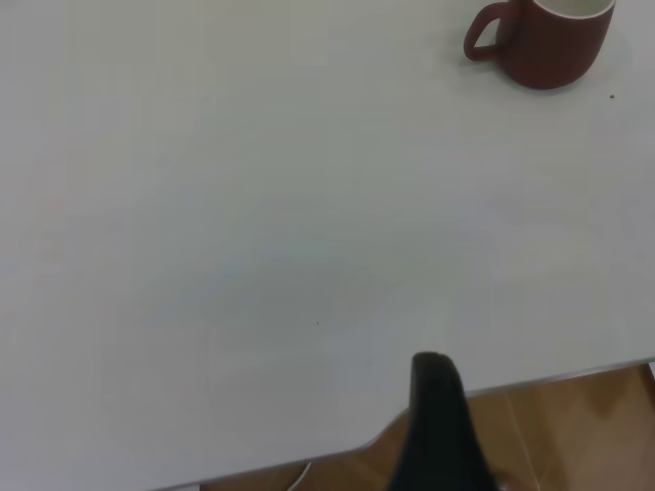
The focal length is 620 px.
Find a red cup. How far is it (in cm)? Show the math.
Pixel: (549, 40)
Edges: (464, 44), (601, 44)
Size in pixels = 601 - 464 = 137 px
Actual size ~ 11.7 cm
Depth = focal length * actual size / size in pixels = 620 * 11.7 / 137 = 52.9 cm
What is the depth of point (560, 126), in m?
0.574
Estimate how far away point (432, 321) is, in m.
0.496
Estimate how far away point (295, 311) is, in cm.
50.0
